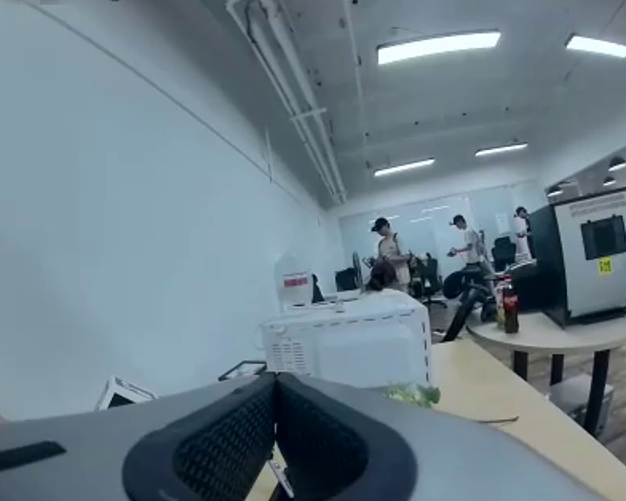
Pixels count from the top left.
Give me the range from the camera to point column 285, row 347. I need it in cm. 64.8
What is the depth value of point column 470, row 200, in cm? 492.9
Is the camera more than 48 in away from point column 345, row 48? Yep.
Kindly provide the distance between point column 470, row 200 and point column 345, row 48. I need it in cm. 409.4
